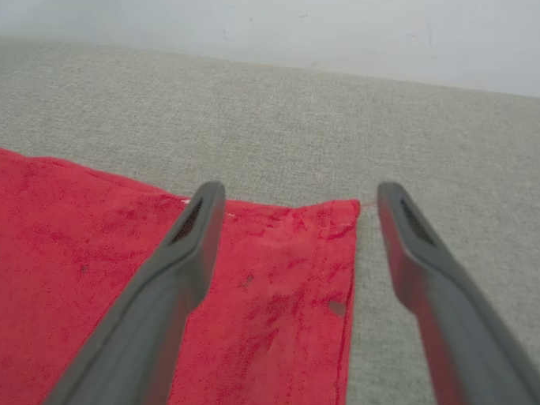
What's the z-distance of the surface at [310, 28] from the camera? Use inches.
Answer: 19.1 in
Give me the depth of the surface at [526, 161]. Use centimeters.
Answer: 23.8 cm
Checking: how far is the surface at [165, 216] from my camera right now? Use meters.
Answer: 0.193 m
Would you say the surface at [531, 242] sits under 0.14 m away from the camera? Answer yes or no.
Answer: No
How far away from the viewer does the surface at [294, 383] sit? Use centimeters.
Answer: 14.6 cm
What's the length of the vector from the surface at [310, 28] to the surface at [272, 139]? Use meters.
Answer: 0.308 m
